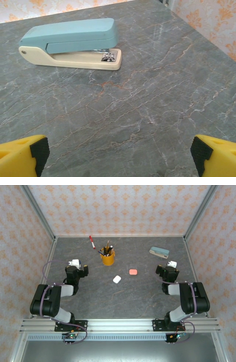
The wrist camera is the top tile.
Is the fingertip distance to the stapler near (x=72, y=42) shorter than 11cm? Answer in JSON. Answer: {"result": false}
